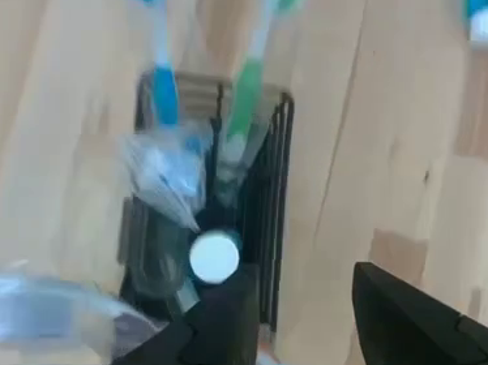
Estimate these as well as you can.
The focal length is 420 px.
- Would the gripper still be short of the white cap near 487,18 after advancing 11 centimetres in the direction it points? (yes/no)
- yes
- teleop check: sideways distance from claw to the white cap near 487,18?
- right: 15.5 centimetres
